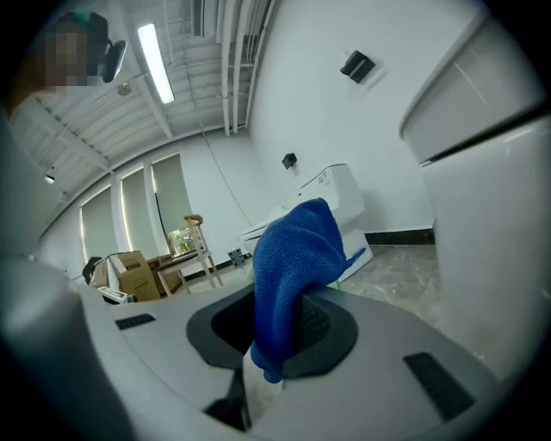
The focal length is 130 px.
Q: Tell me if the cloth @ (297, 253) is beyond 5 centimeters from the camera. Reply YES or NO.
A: YES
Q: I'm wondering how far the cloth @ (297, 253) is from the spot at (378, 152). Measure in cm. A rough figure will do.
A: approximately 88 centimeters
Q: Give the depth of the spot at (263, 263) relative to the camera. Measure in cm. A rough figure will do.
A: approximately 9 centimeters
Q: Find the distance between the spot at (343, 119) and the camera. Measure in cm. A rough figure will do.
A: approximately 71 centimeters
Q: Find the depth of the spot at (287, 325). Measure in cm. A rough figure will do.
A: approximately 7 centimeters
